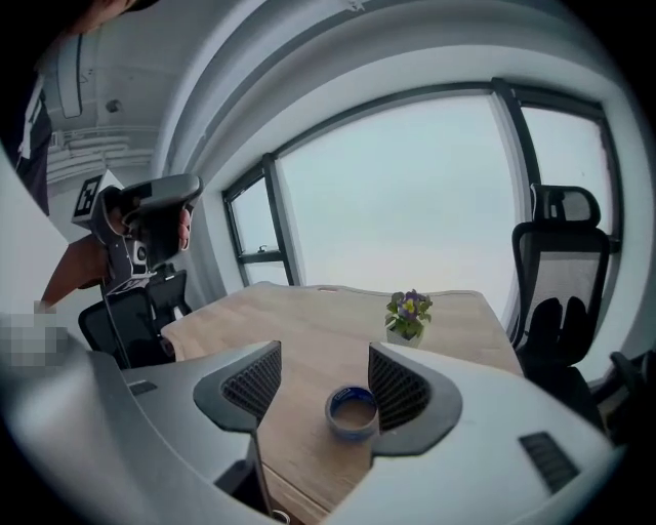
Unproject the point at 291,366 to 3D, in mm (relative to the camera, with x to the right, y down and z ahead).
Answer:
(-86, 242, 321)

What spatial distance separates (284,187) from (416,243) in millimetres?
1048

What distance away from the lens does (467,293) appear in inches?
17.67

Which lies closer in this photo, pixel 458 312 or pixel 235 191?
pixel 458 312

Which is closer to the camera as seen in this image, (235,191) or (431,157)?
(431,157)

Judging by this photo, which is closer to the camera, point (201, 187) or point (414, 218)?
point (201, 187)

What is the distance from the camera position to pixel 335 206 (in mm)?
1003

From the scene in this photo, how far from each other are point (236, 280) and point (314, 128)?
1679 millimetres

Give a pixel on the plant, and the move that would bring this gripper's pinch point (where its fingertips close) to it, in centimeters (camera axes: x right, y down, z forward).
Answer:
[409,313], offset (16.6, 4.4, 16.9)

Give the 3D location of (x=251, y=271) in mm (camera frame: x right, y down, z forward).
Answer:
(-891, 86, 1694)

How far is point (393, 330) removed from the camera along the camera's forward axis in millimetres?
300

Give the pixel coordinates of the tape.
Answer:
(354, 411)

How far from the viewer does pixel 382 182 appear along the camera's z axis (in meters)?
0.811

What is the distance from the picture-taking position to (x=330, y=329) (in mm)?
443

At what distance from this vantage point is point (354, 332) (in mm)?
409

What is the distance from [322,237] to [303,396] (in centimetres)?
99.3

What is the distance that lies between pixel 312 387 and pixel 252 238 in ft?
5.185

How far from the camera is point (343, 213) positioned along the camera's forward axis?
38.96 inches

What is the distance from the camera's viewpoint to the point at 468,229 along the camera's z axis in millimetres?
646
